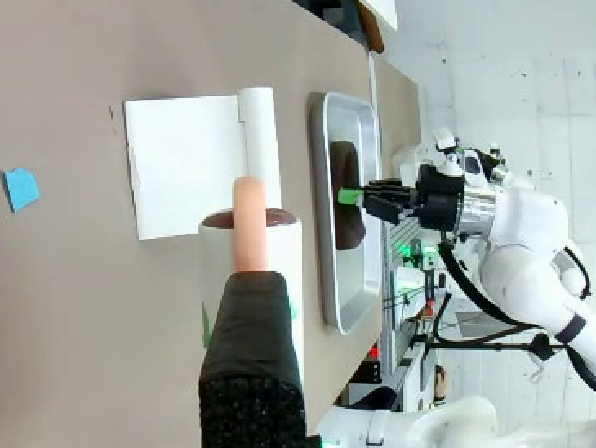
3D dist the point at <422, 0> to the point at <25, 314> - 398.1 centimetres
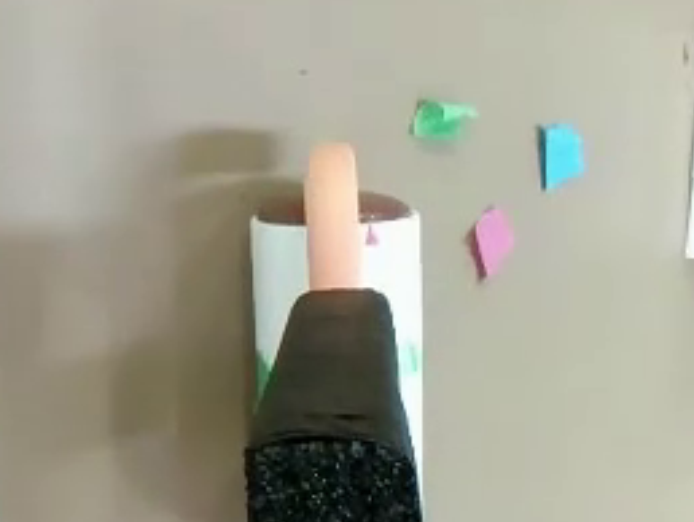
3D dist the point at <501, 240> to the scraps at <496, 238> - 0.5 centimetres
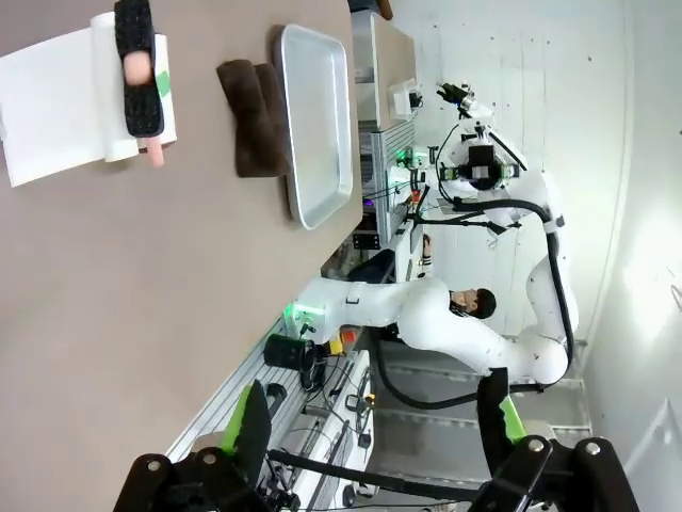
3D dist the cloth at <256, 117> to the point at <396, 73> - 193.3 centimetres
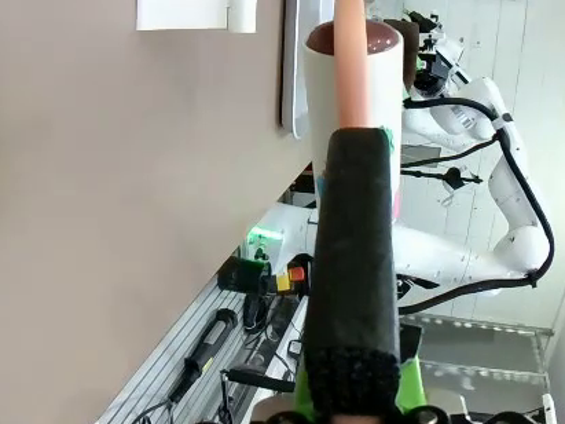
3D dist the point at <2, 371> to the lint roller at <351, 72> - 30.7 centimetres
